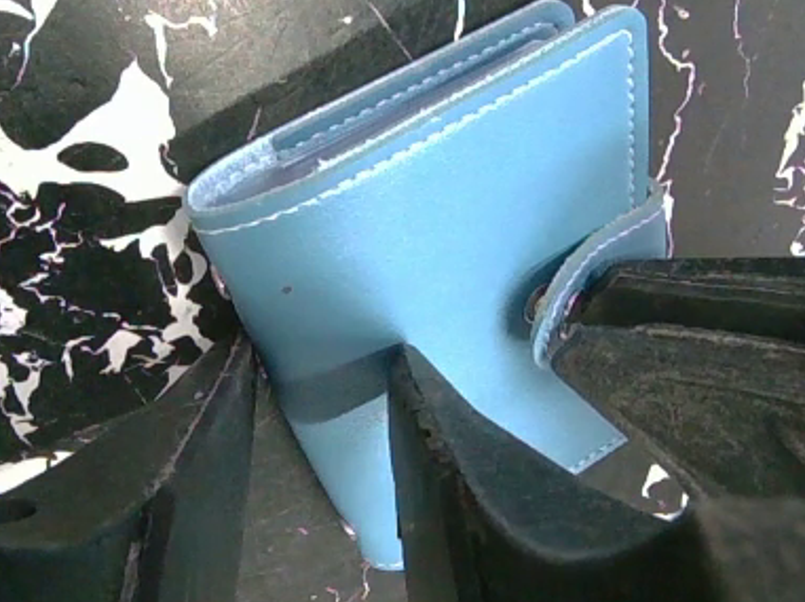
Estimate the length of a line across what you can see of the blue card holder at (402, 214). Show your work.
Real span ≈ 7.6 cm
Opposite edges: (273, 380), (648, 195)
Span in the image = sqrt((648 - 273)^2 + (380 - 195)^2) = 418 px
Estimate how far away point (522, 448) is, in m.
0.09
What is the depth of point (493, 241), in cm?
14.1
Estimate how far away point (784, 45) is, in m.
0.18
